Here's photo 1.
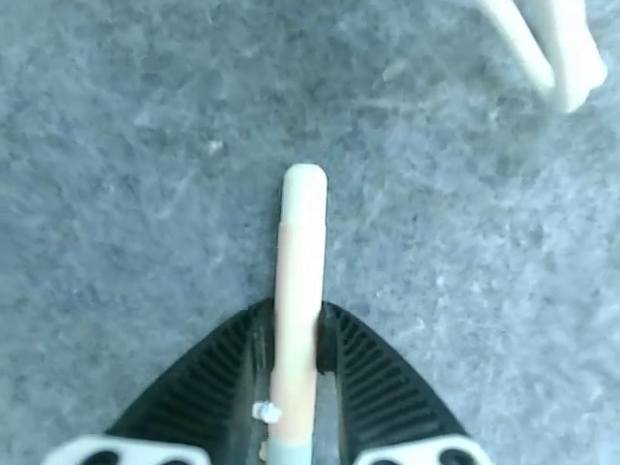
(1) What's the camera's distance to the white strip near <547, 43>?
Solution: Its depth is about 4.2 in.
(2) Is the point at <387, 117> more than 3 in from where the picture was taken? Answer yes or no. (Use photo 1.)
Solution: Yes
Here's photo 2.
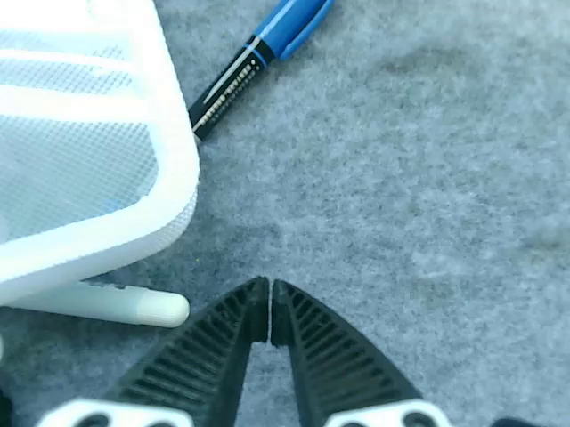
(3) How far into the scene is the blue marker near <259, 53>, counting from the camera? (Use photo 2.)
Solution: Estimated at 5.7 in.
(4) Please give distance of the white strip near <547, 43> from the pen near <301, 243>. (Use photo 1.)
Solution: I get 3.0 in.
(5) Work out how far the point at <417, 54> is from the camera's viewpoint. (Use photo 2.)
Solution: Estimated at 5.9 in.
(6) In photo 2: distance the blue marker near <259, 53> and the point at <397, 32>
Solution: Roughly 2.1 in.
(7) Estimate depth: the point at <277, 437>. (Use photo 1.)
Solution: 4.6 in.
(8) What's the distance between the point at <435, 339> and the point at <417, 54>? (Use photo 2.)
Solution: Close to 4.0 in.
